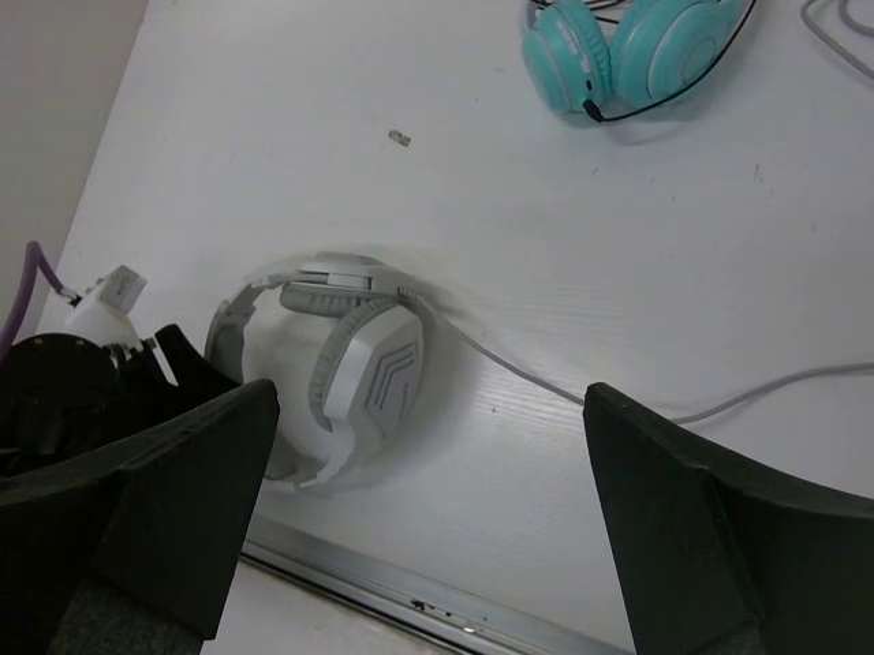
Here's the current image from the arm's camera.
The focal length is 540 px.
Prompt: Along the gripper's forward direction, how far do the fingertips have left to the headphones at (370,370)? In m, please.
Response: About 0.136 m, forward only.

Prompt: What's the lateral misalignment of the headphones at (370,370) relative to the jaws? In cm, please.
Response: My estimate is 5.0 cm to the left.

